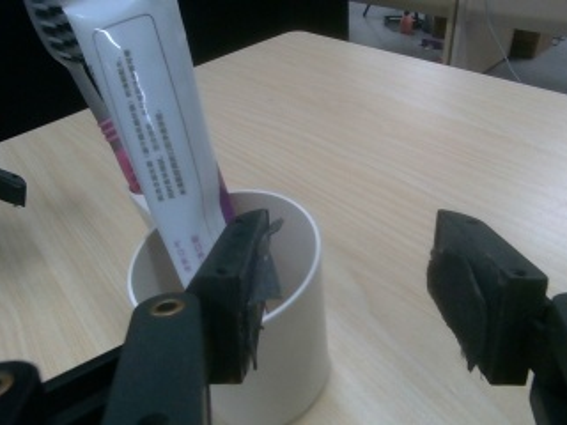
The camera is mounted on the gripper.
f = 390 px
Estimate depth: point (316, 105).
Options: 44.6 cm | 85.0 cm | 12.2 cm | 23.4 cm
44.6 cm

Estimate depth: point (103, 84).
Options: 3.9 cm | 13.3 cm | 7.2 cm
13.3 cm

Estimate depth: point (48, 193).
Options: 38.5 cm | 72.8 cm | 10.8 cm | 20.4 cm
38.5 cm

Estimate depth: point (342, 140).
Options: 395.0 cm | 181.1 cm | 83.0 cm | 38.1 cm
38.1 cm

Estimate depth: point (543, 170).
Options: 14.9 cm | 30.5 cm
30.5 cm

